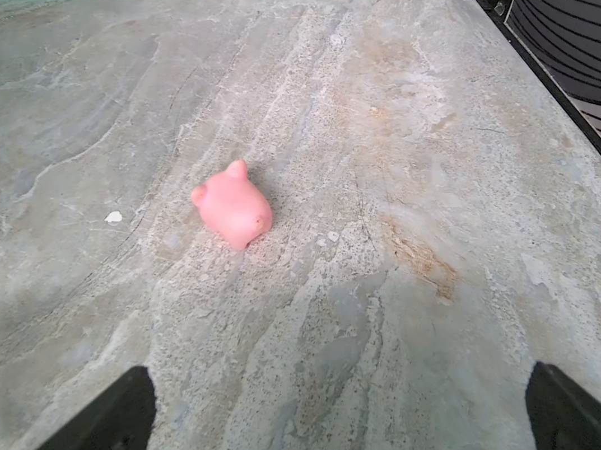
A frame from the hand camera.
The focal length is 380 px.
Question: How far ahead of the fingertips is the small pink toy near (232, 203), measured along the gripper's pointing direction? Answer in meters.
Answer: Approx. 0.103 m.

Question: To grab the small pink toy near (232, 203), do I steer left or right?
Answer: Left.

